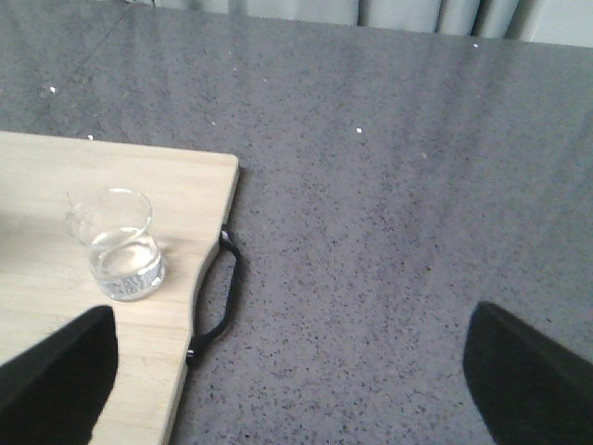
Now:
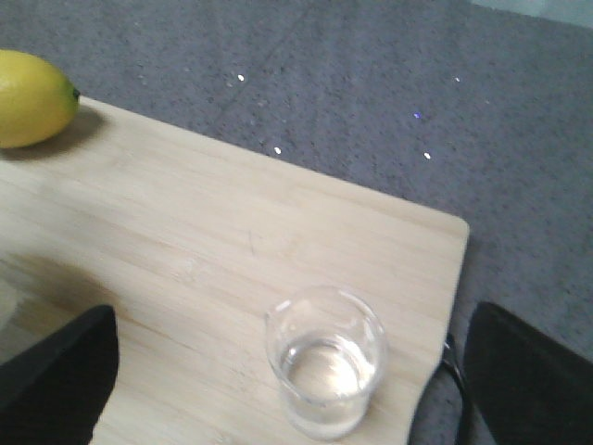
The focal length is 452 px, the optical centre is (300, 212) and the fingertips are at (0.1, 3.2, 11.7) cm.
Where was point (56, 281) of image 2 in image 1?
out of view
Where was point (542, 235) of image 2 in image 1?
[294, 158]
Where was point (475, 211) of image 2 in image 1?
[248, 153]
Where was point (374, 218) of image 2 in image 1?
[168, 165]
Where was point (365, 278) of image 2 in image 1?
[163, 203]
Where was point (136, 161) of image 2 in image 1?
out of view
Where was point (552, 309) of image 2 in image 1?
[299, 200]
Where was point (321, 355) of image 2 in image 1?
[126, 250]
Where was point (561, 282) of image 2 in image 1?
[306, 183]
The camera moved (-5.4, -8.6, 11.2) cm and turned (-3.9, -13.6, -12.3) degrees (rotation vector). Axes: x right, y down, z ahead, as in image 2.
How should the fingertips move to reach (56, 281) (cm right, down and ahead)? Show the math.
Same point in image 1: out of view, so can't triangulate
Depth by eye: about 26.4 cm
Right of the camera: about -14.0 cm
Down from the camera: about 4.0 cm
Offset = (right, down, depth) - fingertips = (-14.0, 4.0, 26.4) - (0.1, 3.2, 11.7) = (-14.1, 0.8, 14.7) cm
Between the fingers? no
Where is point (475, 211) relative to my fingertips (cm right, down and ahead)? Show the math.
Same point in image 1: (248, 153)
Lens distortion: small
With the camera's turn undone = (248, 153) rotated by (3.9, 13.6, 12.3) degrees = (372, 123)
Shift in x = 372 - 475 = -103 px
Pixels from centre = 372 - 300 = 72 px
Depth = (focal length * move right - pixels from centre * move ahead) / shift = (452 * (-5.4) - 72 * 11.2) / (-103) = (-2440.8 - 806.4) / (-103) = -3247.2 / (-103) = 31.5 cm
Right of the camera = (x - centre x) * depth / focal length = (475 - 300) * 31.5 / 452 = 12.2 cm
Down from the camera = (y - centre y) * depth / focal length = (211 - 212) * 31.5 / 452 = -0.1 cm
Offset = (right, down, depth) - fingertips = (12.2, -0.1, 31.5) - (0.1, 3.2, 11.7) = (12.1, -3.3, 19.8) cm
Between the fingers? no
